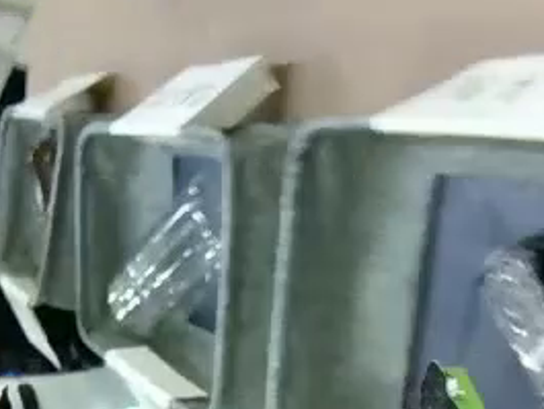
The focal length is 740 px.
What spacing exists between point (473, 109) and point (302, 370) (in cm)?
21.1

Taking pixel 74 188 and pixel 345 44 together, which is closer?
pixel 345 44

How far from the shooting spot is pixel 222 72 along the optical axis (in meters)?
0.620

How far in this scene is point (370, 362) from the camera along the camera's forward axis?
50.1 cm

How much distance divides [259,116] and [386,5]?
0.165 m

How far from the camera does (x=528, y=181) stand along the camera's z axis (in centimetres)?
42.7

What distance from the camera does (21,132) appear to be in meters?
0.999

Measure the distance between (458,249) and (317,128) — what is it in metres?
0.124

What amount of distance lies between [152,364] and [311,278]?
242 millimetres

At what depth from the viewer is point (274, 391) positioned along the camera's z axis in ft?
1.535

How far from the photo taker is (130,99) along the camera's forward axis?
0.860 metres

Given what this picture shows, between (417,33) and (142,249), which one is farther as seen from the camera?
(142,249)

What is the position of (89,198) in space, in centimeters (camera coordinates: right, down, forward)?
(-18.4, -0.7, 74.3)

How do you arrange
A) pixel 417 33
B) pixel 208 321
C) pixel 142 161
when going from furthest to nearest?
pixel 142 161
pixel 208 321
pixel 417 33

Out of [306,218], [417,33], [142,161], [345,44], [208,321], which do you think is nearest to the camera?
[306,218]

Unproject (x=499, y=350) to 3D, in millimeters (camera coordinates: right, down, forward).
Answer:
(141, 88, 440)

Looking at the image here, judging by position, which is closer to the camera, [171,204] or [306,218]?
[306,218]

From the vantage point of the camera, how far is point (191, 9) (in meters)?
0.754

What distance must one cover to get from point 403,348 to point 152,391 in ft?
0.739

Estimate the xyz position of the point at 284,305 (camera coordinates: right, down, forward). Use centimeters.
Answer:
(0.8, 6.2, 46.3)

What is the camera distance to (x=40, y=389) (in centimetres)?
97.9

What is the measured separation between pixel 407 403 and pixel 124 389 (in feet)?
2.034

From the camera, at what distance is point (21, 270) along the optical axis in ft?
3.192
